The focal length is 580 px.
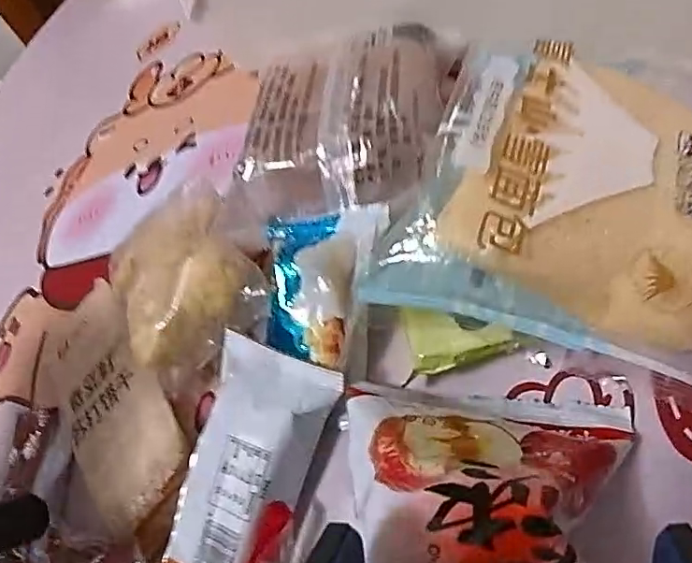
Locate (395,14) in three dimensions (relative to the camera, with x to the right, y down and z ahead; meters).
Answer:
(0.015, -0.125, 0.248)

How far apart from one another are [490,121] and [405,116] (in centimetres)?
3.4

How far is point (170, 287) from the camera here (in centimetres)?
22.2

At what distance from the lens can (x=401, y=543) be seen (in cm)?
11.9

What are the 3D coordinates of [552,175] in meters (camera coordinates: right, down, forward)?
(0.065, -0.036, 0.175)

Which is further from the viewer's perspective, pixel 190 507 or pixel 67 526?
pixel 67 526

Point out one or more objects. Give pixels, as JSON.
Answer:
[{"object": "clear bread packet", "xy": [582, 207]}]

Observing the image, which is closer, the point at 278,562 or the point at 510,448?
the point at 510,448

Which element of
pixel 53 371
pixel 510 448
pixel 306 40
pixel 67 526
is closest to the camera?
pixel 510 448

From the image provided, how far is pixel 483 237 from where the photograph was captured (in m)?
0.166

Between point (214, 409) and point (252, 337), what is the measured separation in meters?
0.033

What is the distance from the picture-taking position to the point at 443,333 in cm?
18.7

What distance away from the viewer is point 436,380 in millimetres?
197

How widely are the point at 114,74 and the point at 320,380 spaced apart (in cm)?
33.5

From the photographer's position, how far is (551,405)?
179 millimetres

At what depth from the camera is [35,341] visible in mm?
291

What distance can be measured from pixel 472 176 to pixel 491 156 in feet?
0.036

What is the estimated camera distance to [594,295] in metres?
0.164
